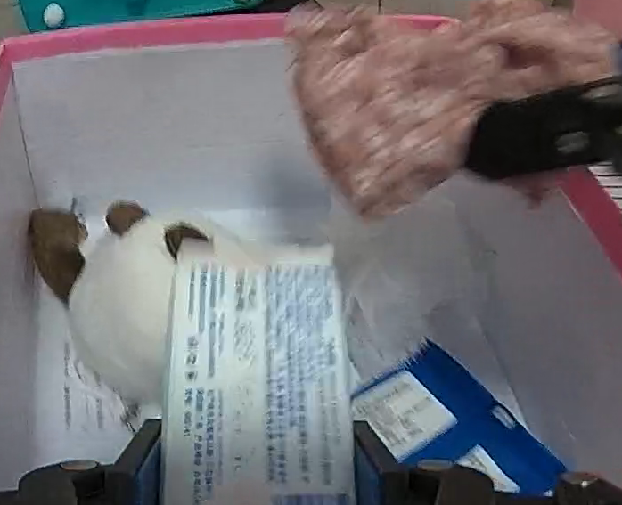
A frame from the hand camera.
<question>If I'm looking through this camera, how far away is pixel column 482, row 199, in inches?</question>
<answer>That's 11.1 inches.</answer>
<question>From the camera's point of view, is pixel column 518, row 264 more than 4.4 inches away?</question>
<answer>yes</answer>
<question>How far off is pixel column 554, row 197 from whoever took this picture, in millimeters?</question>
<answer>It's about 230 millimeters away.</answer>
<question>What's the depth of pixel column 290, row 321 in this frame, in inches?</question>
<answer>Approximately 5.9 inches.</answer>
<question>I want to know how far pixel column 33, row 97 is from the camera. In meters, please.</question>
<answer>It's roughly 0.264 meters from the lens.</answer>
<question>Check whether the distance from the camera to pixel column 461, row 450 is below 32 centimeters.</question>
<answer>yes</answer>
